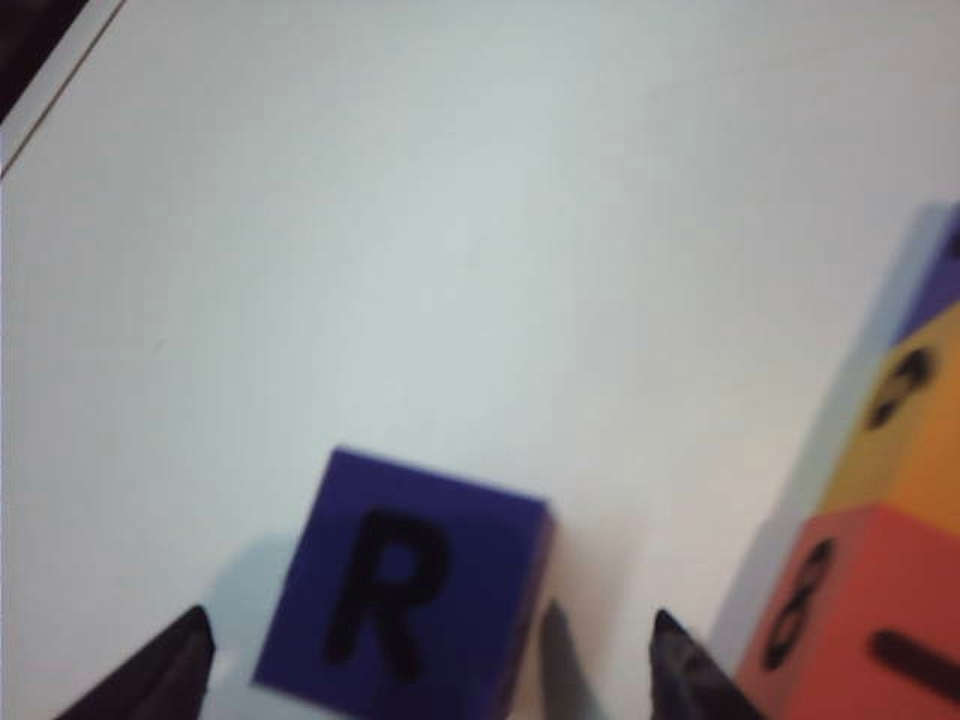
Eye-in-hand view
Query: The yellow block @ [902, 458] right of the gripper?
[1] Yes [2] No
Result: 1
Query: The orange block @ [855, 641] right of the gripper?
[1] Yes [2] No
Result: 1
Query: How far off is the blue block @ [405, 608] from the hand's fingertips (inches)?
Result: 2 inches
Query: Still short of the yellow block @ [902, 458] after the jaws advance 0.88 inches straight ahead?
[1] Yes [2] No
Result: 1
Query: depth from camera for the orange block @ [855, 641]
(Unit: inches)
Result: 5 inches
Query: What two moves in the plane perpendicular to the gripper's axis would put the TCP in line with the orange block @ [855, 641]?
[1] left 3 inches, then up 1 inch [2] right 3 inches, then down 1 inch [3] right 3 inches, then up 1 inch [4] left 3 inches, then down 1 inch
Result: 2
